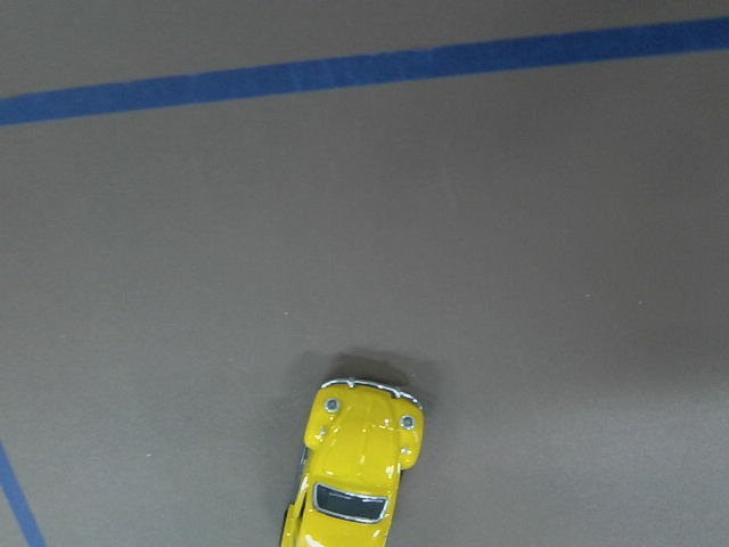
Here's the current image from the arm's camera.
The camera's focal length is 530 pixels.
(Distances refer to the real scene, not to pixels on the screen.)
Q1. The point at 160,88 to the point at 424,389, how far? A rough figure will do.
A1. 16 cm

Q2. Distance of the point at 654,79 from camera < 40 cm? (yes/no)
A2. yes

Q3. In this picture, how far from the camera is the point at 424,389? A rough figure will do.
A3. 23 cm

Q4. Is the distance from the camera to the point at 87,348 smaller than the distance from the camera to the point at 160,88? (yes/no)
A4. no

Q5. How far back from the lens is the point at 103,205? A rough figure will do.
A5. 20 cm

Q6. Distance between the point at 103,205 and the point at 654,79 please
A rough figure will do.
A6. 21 cm

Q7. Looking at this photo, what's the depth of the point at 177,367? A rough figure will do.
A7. 23 cm

